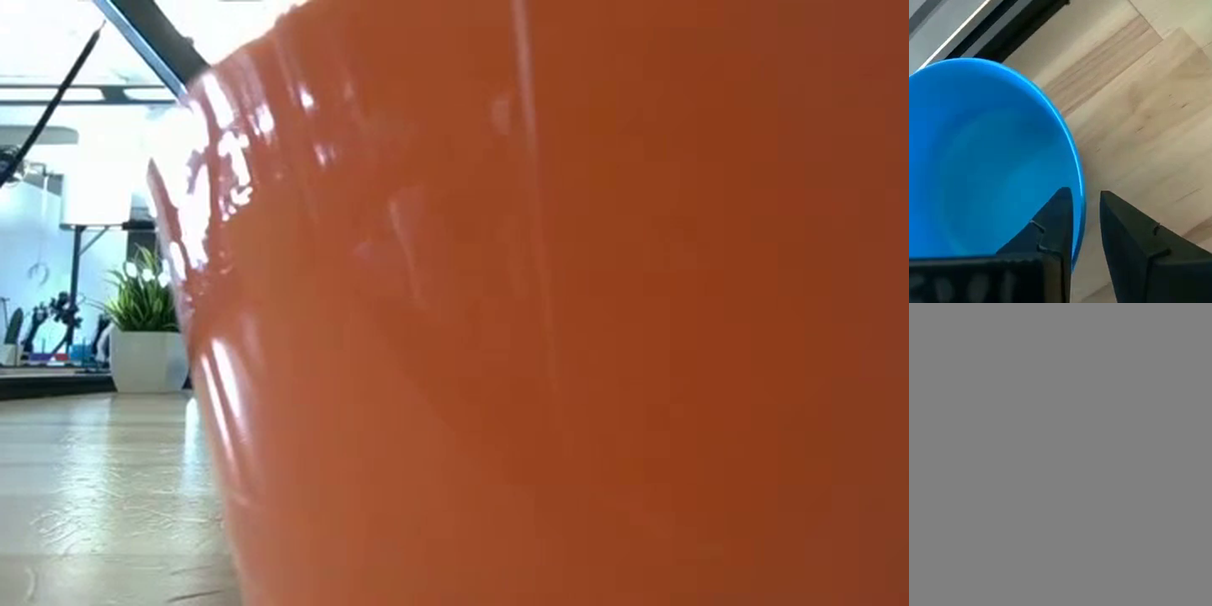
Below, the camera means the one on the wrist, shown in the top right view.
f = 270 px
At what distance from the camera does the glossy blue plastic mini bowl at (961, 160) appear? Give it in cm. About 15.9 cm.
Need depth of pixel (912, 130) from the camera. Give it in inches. I'd say 5.6 in.
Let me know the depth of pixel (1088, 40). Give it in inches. 5.7 in.
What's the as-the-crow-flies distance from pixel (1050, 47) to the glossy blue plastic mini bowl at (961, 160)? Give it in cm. Close to 8.2 cm.
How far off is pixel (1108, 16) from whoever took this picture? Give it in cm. That's 14.2 cm.
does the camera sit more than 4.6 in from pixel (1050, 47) Yep.
